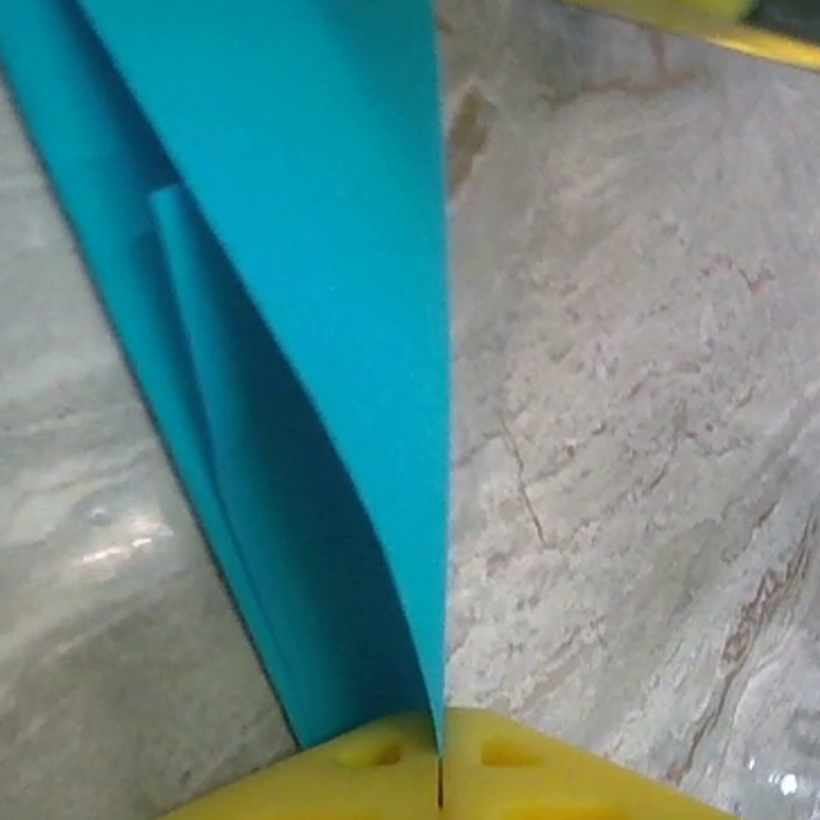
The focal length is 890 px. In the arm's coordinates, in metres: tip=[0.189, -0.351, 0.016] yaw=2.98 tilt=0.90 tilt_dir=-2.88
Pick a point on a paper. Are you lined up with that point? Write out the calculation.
Paper: at (215, 59)
Where the gripper would land if lowered straight down: (391, 744)
Offset right in the picture ≈ -0.024 m
Offset up in the picture ≈ 0.066 m
Picture right, in the arm's axes = (cos(yaw), sin(yaw)) = (cos(2.98), sin(2.98)) = (-0.987, 0.161)
Picture up, in the arm's axes = (-sin(yaw), cos(yaw)) = (-0.161, -0.987)
Move = offset right · picture right + offset up · picture up = -0.024 · (-0.987, 0.161) + 0.066 · (-0.161, -0.987) = (0.013, -0.069) m
New position = tip + move = (0.189, -0.351) + (0.013, -0.069) = (0.202, -0.420) m
Length of the move = √(0.013² + (-0.069)²) = 0.070 m
Lined up (within 0.02 m)? 0.070 ≥ 0.02, so no
